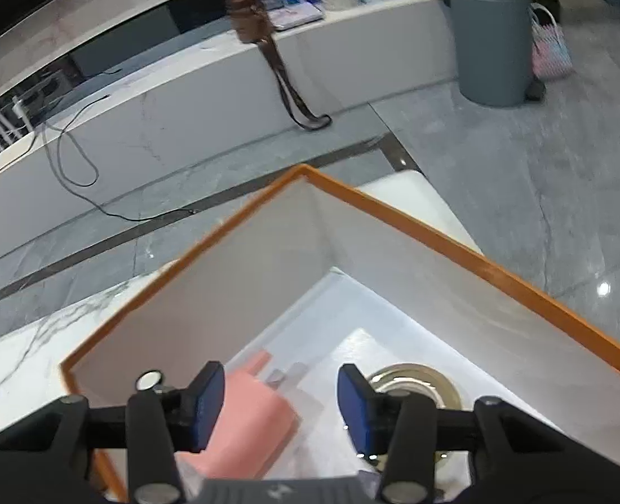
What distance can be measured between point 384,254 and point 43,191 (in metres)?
1.330

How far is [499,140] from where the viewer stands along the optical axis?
104.3 centimetres

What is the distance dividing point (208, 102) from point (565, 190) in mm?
999

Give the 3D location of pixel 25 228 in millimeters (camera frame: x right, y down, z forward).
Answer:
(-1018, -98, 1273)

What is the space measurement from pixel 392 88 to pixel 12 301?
1424mm

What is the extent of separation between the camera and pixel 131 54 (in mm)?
1282

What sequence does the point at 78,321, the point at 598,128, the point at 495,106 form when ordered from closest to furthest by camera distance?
1. the point at 78,321
2. the point at 598,128
3. the point at 495,106

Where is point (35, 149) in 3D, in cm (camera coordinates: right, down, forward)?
(-85.4, -33.7, 110.0)

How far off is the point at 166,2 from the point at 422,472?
4.900 ft

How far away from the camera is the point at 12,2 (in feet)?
2.862

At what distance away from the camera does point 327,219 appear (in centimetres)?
31.1

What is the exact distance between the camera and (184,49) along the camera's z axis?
4.107 ft

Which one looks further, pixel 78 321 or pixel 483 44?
pixel 483 44

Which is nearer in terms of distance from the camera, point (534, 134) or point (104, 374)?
point (104, 374)

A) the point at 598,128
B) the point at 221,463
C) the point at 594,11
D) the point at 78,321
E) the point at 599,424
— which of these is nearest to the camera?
the point at 599,424

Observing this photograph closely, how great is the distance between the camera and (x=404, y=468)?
2.52 inches

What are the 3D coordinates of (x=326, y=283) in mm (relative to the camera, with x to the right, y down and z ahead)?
(14, 27, 359)

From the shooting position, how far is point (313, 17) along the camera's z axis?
1118 mm

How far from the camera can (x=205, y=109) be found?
1.184 metres

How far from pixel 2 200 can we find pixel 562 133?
1785 mm

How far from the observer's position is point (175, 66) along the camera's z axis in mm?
1177

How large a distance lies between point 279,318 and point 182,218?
881mm

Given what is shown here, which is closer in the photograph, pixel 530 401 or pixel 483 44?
pixel 530 401
